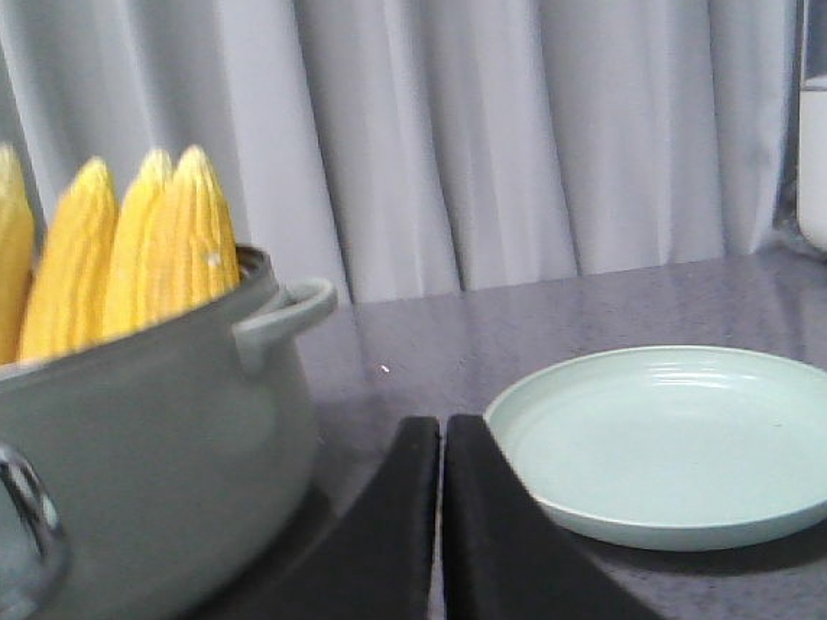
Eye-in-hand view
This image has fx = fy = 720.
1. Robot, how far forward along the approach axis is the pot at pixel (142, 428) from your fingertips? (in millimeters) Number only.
152
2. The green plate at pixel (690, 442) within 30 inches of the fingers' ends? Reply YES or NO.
YES
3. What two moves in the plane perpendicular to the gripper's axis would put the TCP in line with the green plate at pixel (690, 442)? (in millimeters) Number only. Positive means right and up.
136, -147
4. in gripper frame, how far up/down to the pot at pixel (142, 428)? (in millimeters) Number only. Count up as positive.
-85
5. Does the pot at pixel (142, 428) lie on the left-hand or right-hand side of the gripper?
left
